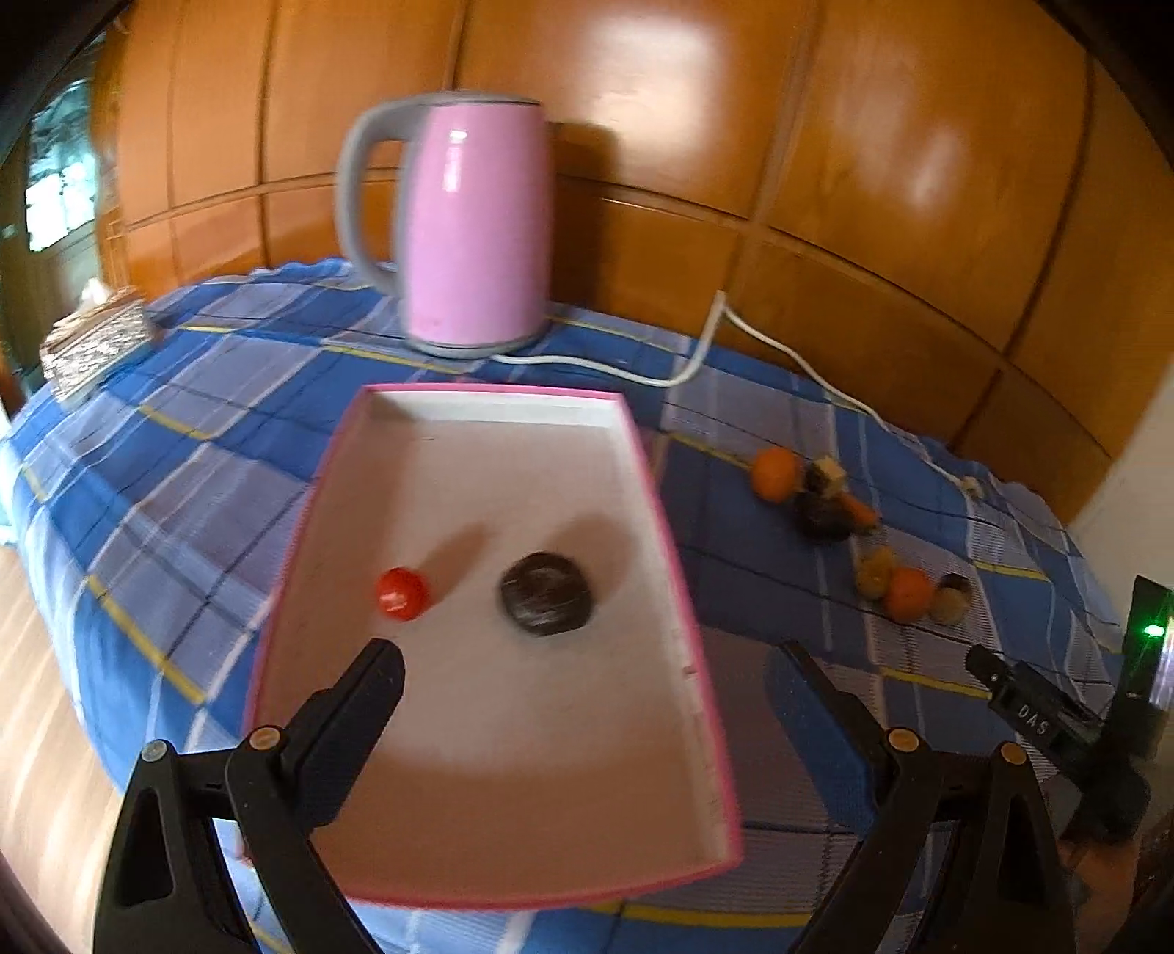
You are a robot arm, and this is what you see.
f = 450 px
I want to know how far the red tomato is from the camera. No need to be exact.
about 19 cm
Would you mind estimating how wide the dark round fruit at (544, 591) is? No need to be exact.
about 4 cm
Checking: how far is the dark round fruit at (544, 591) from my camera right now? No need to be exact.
about 20 cm
